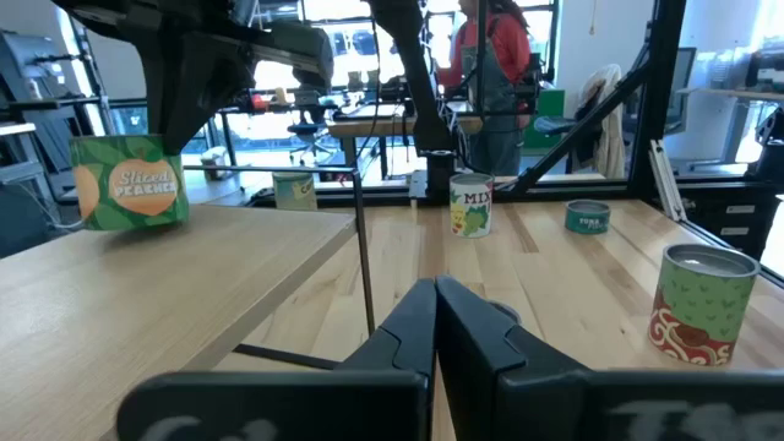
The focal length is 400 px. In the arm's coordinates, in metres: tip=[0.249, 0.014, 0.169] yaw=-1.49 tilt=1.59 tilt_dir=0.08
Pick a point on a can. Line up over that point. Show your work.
Can: at (708, 273)
Spot straight below the gripper: (434, 400)
Error right in the image ≈ 0.228 m
Error up in the image ≈ 0.178 m
Image right, in the arm's axes = (cos(yaw), sin(yaw)) = (cos(-1.49), sin(-1.49)) = (0.081, -0.997)
Image up, in the arm's axes = (-sin(yaw), cos(yaw)) = (0.997, 0.081)
Move = error right × image right + error up × image up = 0.228 × (0.081, -0.997) + 0.178 × (0.997, 0.081) = (0.196, -0.213) m
Target = tip + move = (0.249, 0.014) + (0.196, -0.213) = (0.445, -0.199) m
Distance to move = √(0.196² + (-0.213)²) = 0.289 m
Lined up before moving (within 0.02 m)? 0.289 ≥ 0.02, so no
